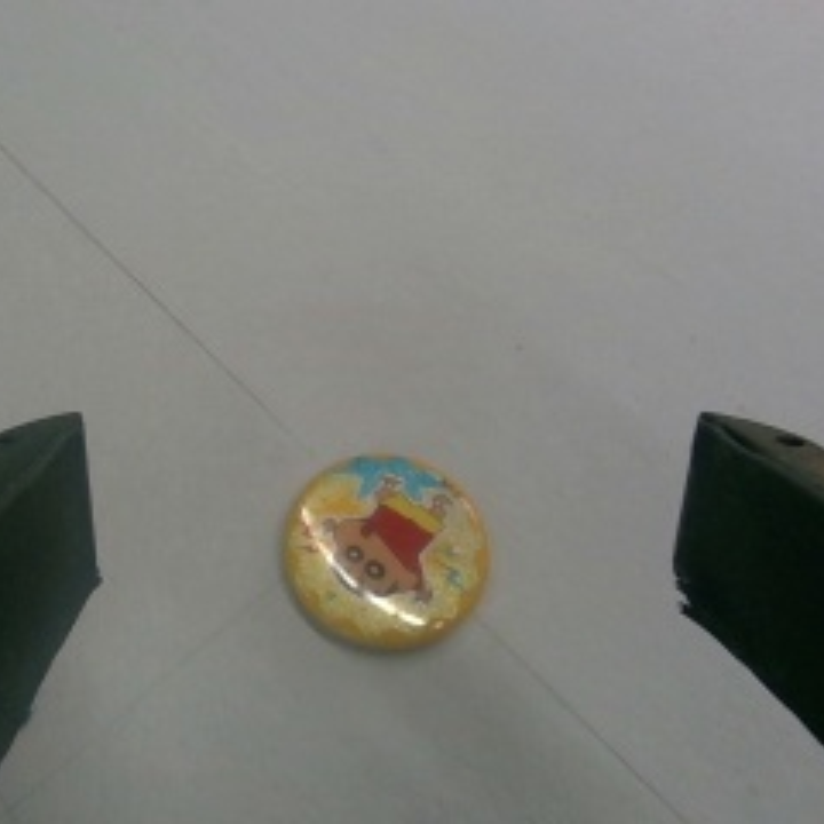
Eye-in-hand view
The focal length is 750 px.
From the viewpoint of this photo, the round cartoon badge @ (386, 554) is 0.159 m away.
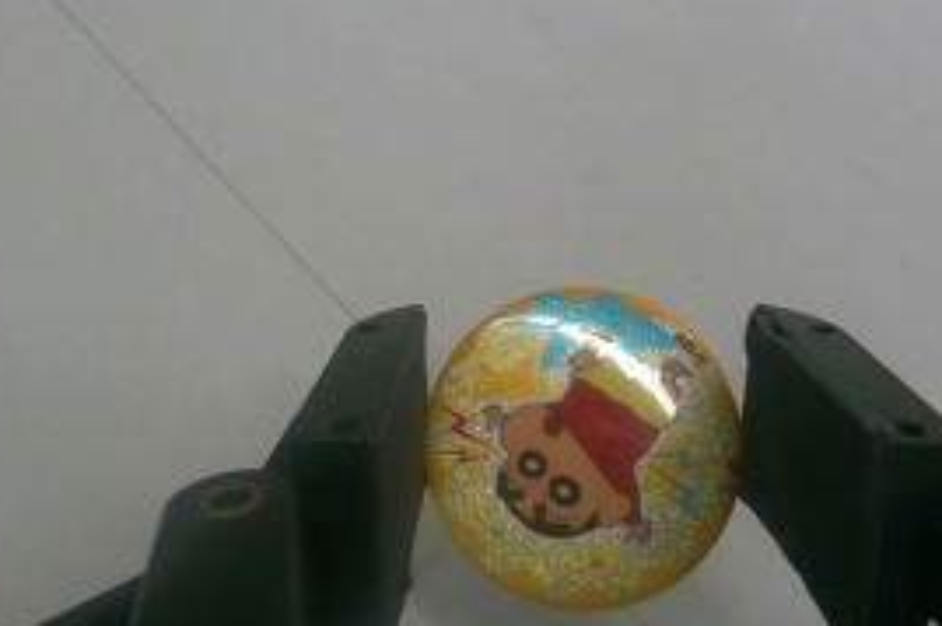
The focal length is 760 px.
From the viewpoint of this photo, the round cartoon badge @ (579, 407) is 0.084 m away.
